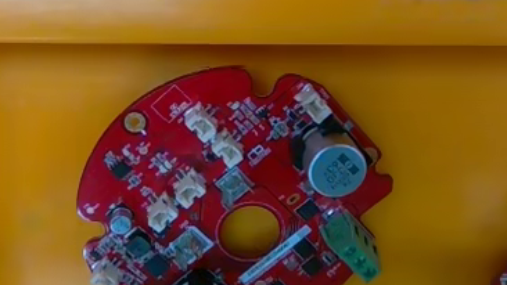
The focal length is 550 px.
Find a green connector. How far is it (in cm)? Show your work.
Location: (352, 242)
Opposite edges: (329, 221), (379, 267)
Size in pixels = √((379 − 329)² + (267 − 221)²) = 68 px
Real size ≈ 1.9 cm
Depth = focal length × real size ÷ size in pixels = 550 × 1.9 ÷ 68 = 15.4 cm
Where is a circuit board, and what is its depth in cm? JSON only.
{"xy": [162, 187], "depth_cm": 16.3}
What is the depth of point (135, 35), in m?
0.10
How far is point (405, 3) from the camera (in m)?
0.10
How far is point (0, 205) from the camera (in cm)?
17.7
